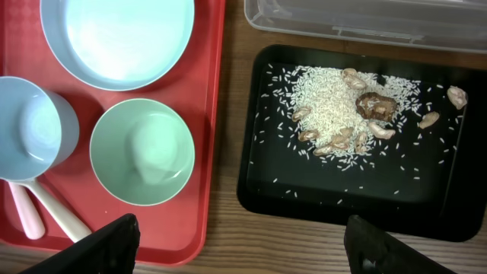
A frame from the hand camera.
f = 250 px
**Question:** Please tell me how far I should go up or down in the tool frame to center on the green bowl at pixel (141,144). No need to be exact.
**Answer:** 7 centimetres down

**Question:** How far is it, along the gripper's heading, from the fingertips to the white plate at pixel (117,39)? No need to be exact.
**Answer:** 25 centimetres

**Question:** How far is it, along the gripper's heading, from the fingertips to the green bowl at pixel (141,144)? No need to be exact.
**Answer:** 21 centimetres

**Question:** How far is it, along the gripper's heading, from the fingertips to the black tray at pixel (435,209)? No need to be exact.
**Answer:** 17 centimetres

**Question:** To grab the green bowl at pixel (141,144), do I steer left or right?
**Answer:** Left

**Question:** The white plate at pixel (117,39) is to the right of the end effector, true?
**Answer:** No

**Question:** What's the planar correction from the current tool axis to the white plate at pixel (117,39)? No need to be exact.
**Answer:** 16 centimetres to the left, 5 centimetres up

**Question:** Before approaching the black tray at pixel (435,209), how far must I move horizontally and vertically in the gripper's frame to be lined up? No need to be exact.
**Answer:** 24 centimetres to the right, 14 centimetres down

